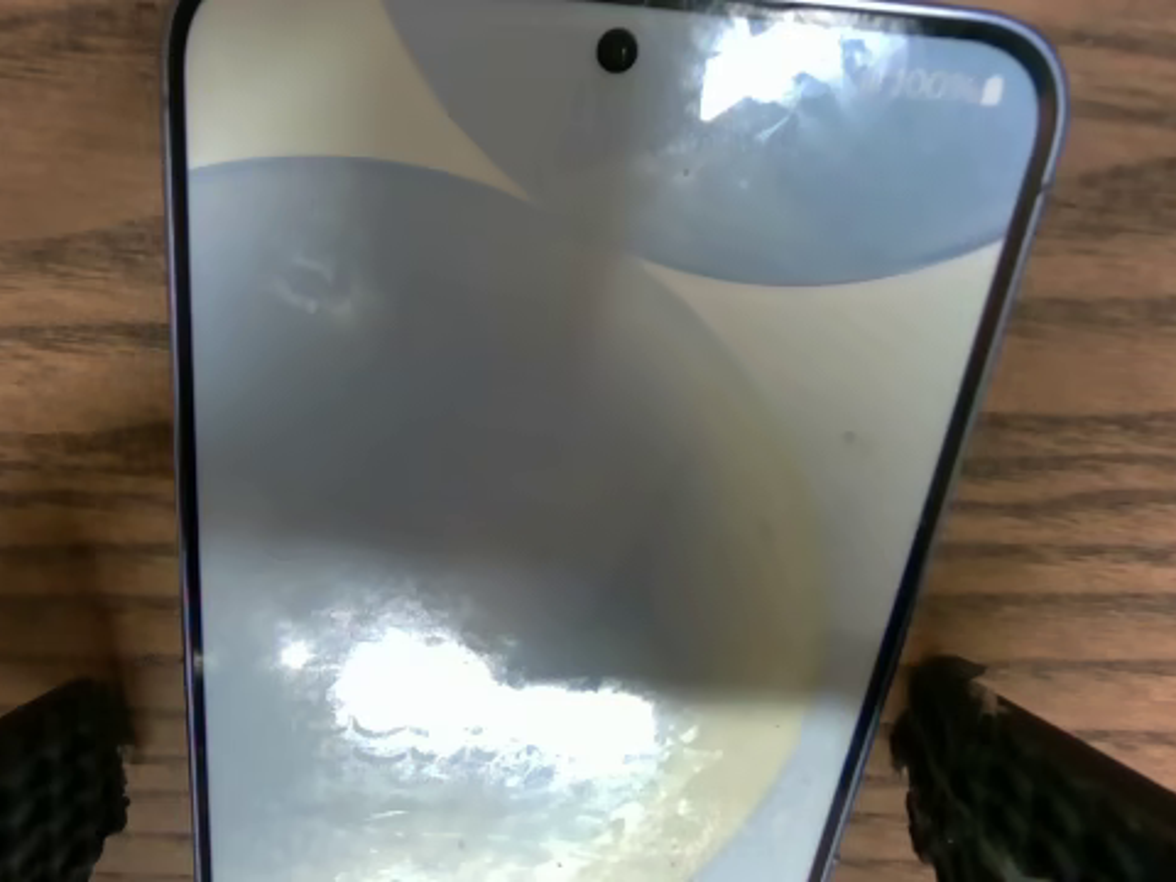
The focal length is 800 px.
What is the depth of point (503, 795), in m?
0.097
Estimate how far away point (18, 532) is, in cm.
8.9
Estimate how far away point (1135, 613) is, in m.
0.091
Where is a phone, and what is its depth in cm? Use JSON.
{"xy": [599, 243], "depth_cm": 7.4}
